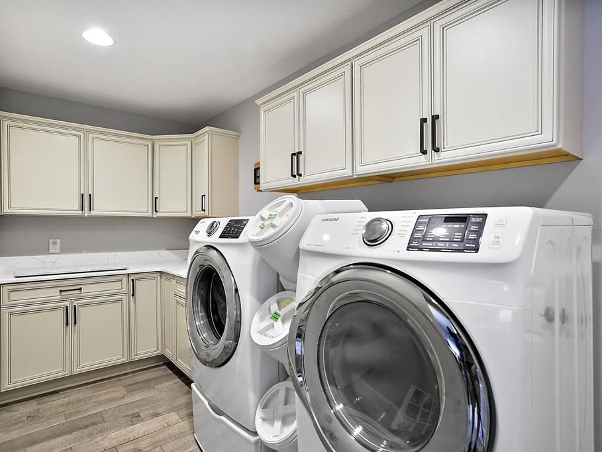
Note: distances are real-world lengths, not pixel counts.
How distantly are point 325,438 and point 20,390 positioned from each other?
110 inches

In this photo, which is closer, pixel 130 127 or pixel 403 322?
pixel 403 322

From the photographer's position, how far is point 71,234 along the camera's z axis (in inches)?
137

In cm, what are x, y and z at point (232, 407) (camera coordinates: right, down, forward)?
(-34, 90, 180)

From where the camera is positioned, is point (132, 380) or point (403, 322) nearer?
point (403, 322)

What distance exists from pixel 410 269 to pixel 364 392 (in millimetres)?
445

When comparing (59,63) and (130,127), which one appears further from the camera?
(130,127)

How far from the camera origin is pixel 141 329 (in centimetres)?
328

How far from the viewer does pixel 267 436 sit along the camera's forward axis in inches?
63.1

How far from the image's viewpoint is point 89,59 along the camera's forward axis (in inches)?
103

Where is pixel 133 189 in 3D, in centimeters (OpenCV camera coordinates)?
(-168, -36, 359)

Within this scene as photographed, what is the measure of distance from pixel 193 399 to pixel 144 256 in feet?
6.96

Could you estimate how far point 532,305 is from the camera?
0.83m

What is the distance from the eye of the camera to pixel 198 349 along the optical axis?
2038mm

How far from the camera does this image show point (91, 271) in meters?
3.22

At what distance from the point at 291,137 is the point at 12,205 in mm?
2442

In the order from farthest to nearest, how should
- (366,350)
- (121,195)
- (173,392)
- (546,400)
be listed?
(121,195)
(173,392)
(366,350)
(546,400)

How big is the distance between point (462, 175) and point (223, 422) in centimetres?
173

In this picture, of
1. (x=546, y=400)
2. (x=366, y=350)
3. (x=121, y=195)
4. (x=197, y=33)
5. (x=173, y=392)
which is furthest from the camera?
(x=121, y=195)

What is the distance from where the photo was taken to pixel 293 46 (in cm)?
247

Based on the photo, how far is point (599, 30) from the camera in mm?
1344

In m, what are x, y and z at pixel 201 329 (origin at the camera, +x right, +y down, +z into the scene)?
(-0.58, 0.60, 2.10)

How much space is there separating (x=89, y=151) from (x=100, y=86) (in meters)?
0.60
